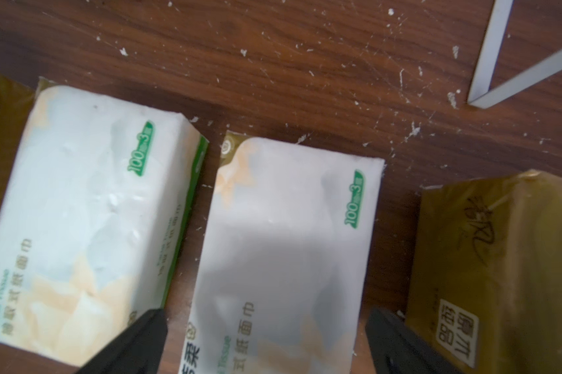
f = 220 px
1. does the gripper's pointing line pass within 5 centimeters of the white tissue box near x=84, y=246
no
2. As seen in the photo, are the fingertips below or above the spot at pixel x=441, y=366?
above
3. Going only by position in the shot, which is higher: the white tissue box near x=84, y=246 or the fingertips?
the white tissue box near x=84, y=246
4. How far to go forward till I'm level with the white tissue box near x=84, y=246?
approximately 2.9 centimeters
